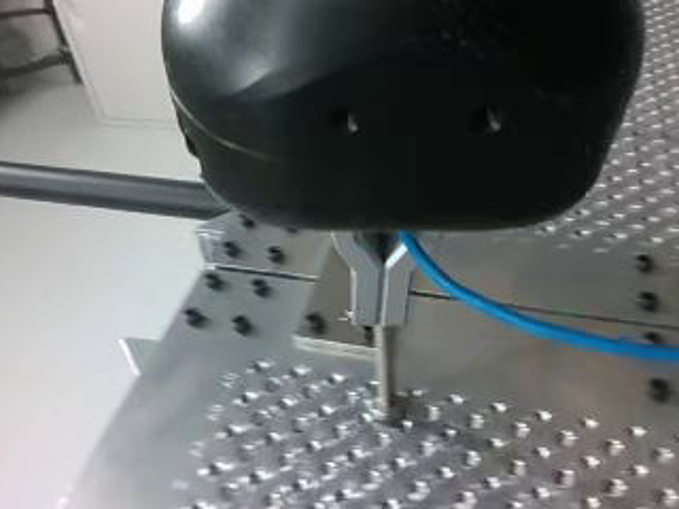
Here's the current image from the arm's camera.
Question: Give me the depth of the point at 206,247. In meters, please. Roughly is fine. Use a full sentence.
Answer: The point at 206,247 appears at a camera distance of 0.46 m.

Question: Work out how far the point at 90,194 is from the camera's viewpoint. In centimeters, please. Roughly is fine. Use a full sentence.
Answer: The range from the camera to the point at 90,194 is 53 cm.

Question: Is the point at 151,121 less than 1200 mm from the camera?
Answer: no

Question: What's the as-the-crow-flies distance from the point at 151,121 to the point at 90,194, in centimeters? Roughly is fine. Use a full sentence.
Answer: Measured point to point, the point at 151,121 and the point at 90,194 are 146 cm apart.

